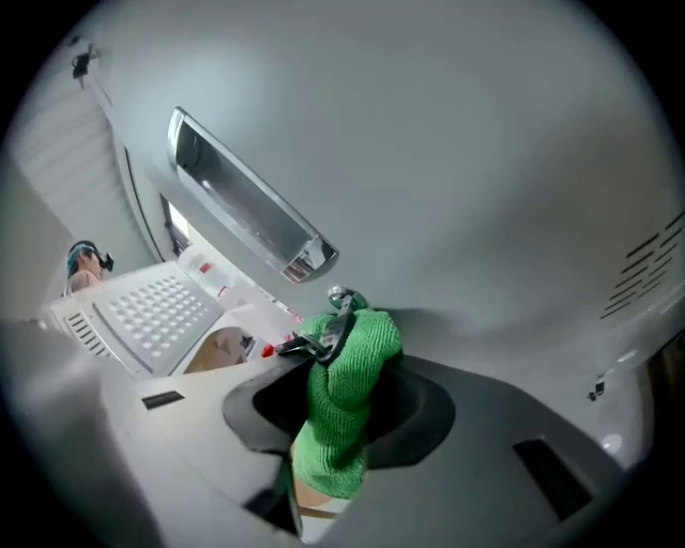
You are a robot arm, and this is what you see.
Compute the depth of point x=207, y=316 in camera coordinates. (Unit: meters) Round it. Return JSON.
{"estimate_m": 0.36}
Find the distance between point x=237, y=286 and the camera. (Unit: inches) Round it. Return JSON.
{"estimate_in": 42}
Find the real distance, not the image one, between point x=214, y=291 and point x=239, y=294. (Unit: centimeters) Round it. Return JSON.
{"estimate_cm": 21}
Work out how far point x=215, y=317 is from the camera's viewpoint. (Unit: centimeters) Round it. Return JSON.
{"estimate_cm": 39}
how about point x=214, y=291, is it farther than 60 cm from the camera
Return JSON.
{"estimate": true}
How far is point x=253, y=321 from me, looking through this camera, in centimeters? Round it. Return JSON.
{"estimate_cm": 42}
